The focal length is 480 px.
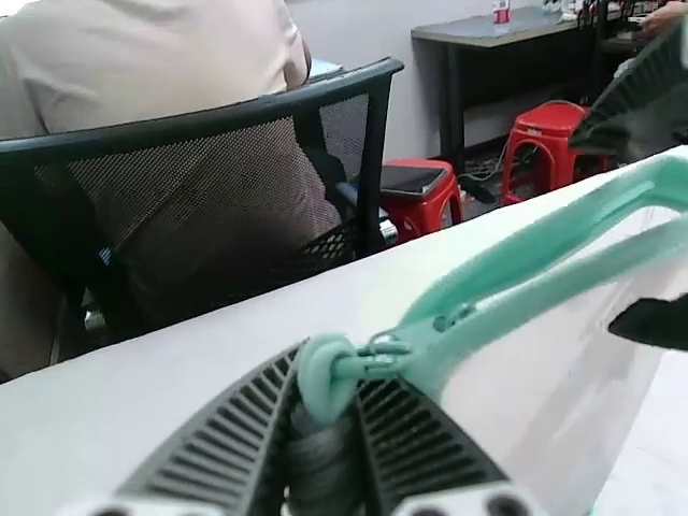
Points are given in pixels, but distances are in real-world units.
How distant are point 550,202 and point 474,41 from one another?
139.6cm

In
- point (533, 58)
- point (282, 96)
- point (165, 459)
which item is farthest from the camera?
point (533, 58)

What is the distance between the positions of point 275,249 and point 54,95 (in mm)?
320

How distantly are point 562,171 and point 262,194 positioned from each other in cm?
139.5

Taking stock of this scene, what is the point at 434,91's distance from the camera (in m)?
2.20

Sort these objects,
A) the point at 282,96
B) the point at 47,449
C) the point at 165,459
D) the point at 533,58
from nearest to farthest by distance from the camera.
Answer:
the point at 165,459
the point at 47,449
the point at 282,96
the point at 533,58

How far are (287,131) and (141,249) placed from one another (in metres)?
0.23

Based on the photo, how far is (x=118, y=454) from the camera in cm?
36.0

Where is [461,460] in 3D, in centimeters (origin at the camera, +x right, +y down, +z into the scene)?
(2.0, 3.5, 8.4)

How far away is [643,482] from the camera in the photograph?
285 millimetres

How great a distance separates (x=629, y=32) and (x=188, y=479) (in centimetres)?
215.9

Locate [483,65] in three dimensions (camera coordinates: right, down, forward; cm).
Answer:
(56.1, -79.1, 199.2)

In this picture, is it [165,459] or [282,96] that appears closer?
[165,459]

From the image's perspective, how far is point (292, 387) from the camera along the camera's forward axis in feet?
0.35

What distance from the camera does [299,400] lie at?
0.345ft

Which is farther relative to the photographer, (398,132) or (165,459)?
(398,132)

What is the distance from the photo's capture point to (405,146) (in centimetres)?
227.9

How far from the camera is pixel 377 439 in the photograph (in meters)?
0.09

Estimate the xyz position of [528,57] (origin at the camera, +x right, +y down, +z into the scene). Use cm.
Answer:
(75.0, -82.6, 200.4)

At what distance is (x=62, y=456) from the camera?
0.37m

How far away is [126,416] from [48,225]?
0.930 ft

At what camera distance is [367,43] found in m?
2.05

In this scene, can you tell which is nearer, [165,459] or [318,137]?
[165,459]
